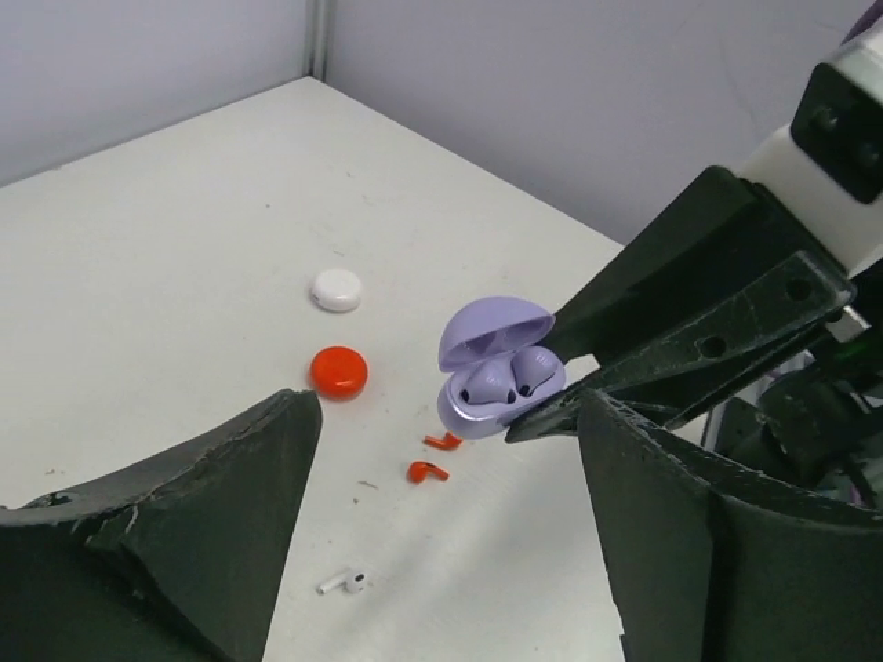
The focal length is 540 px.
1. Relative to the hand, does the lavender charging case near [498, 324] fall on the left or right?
Right.
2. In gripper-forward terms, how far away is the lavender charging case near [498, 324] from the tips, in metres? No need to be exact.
Approximately 0.04 metres.
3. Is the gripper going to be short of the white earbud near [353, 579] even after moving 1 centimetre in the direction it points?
Yes.
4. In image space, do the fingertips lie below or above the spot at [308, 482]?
Above.
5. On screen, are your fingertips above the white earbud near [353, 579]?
Yes.
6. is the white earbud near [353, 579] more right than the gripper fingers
No.
